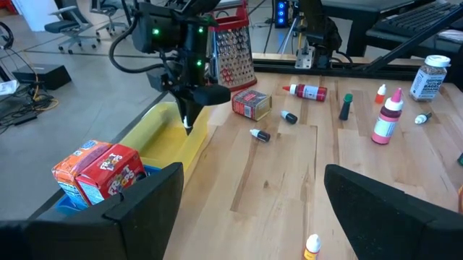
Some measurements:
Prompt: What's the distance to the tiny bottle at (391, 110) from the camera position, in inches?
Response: 15.3 in

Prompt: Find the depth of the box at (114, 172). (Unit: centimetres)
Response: 30.4 cm

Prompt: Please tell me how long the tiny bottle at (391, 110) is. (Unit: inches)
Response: 4.0 in

